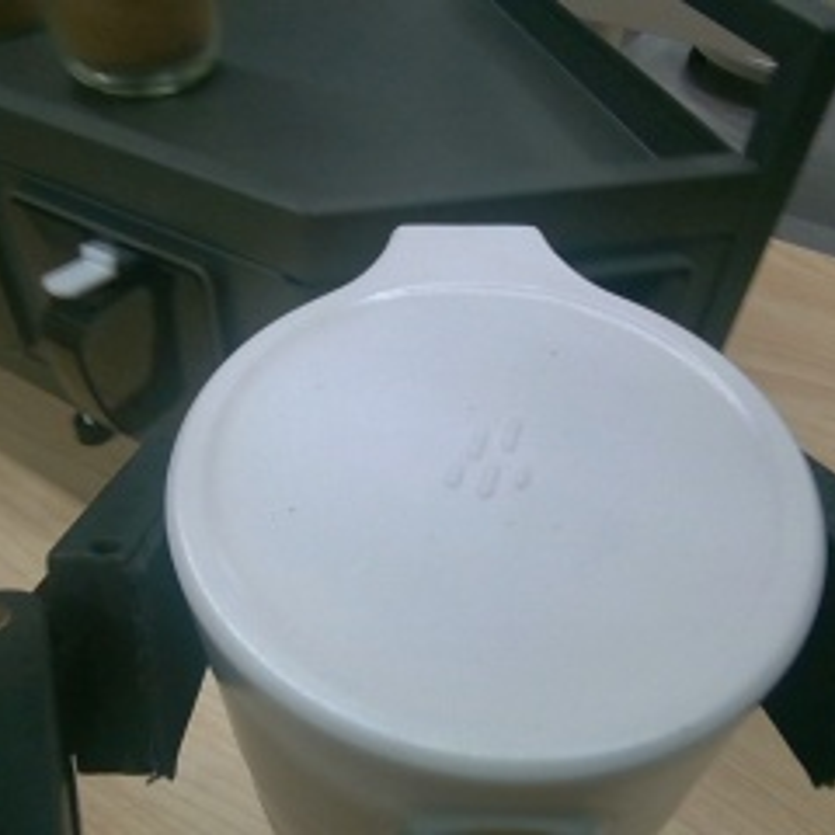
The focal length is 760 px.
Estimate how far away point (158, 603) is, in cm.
7.5
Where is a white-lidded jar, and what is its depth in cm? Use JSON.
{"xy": [499, 523], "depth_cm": 7.2}
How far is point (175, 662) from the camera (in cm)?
7.9
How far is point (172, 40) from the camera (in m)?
0.274
